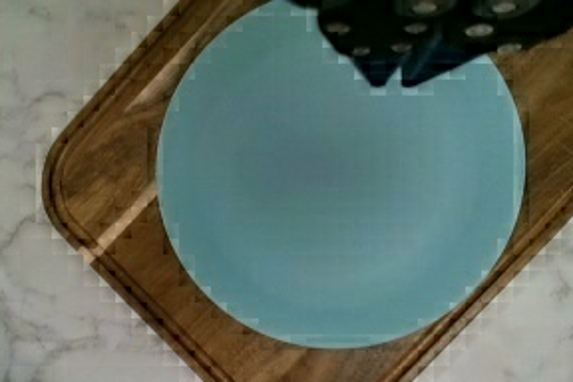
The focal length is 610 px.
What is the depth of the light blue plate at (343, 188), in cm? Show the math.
Physical size ≈ 25.3 cm
Edges: (161, 136), (510, 235)
Size in pixels = √((510 − 161)² + (235 − 136)²) = 363 px
Distance from the camera = focal length × physical size ÷ size in pixels = 610 × 25.3 ÷ 363 = 42.5 cm
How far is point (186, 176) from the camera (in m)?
0.449
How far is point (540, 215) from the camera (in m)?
0.426
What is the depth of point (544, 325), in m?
0.434
